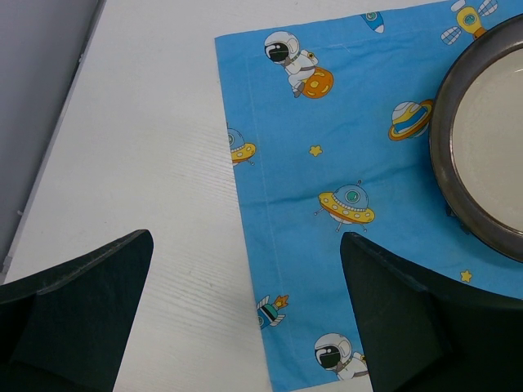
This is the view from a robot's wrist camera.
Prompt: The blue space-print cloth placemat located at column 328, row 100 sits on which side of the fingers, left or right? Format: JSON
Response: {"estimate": "right"}

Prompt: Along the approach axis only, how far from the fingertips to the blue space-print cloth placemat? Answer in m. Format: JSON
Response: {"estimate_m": 0.203}

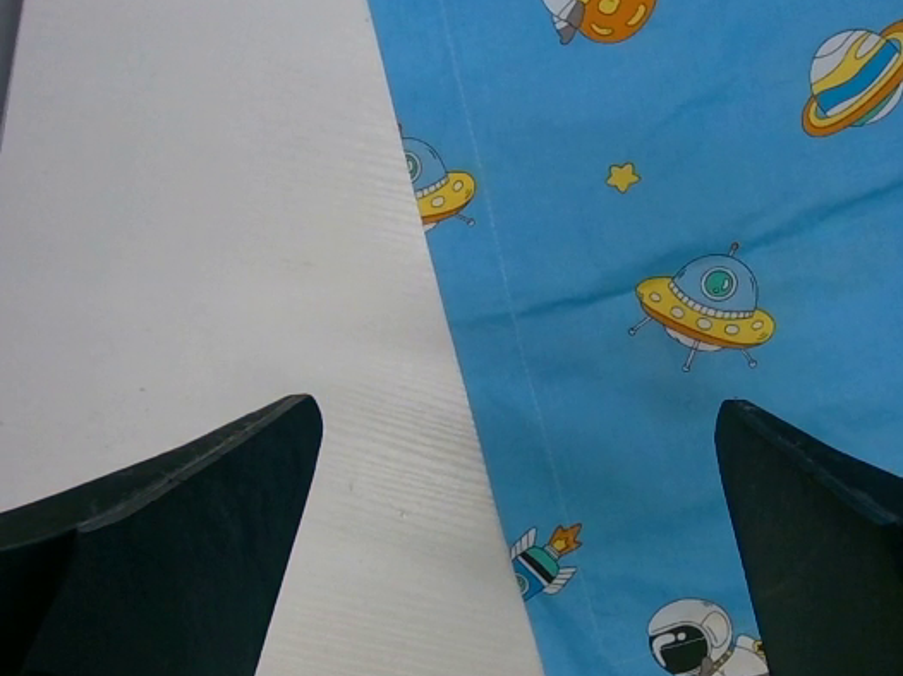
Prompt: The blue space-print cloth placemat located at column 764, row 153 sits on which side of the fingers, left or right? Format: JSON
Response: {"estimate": "right"}

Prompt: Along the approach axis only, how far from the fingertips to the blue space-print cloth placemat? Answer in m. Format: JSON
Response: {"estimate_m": 0.145}

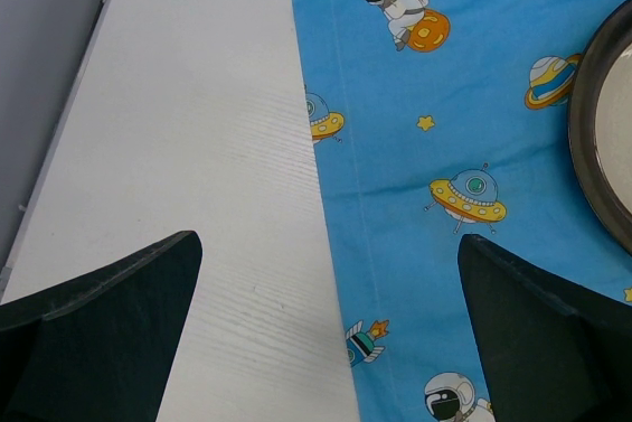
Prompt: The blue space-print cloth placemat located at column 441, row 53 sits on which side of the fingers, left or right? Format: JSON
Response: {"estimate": "right"}

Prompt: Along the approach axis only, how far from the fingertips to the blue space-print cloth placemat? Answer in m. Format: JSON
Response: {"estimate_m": 0.205}

